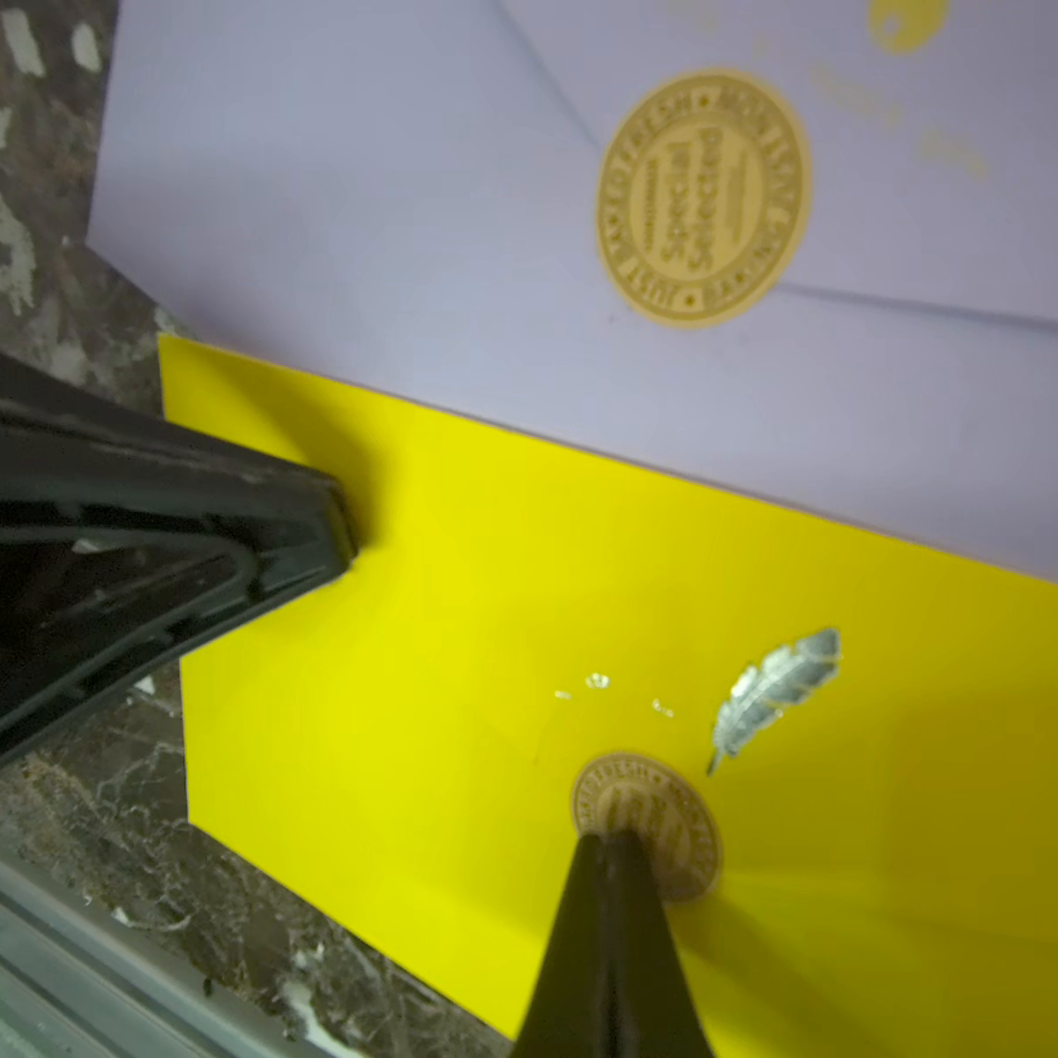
[request] Which way does the round seal sticker located at (702, 204) travel if it's shoved outward, away from the photo's middle, left or right?
[reply] Right
[request] What sign is the round seal sticker located at (702, 204)'s horizontal offset from centre if rightward counts as positive, positive or negative?
[reply] Positive
